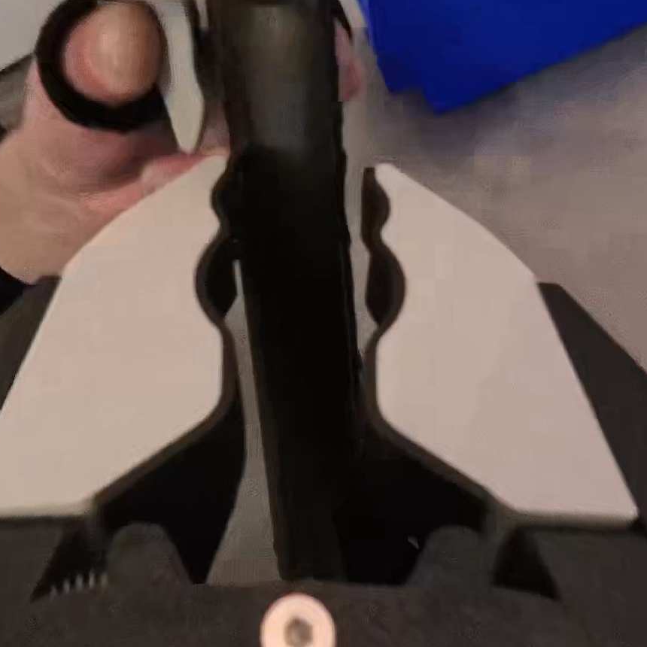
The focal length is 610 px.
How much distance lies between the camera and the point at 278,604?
5.7 cm

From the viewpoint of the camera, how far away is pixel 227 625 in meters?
0.055

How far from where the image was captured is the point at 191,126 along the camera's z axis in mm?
146

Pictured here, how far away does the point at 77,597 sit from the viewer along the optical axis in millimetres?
56

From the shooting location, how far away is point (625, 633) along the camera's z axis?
0.199ft

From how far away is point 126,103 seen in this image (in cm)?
14.7
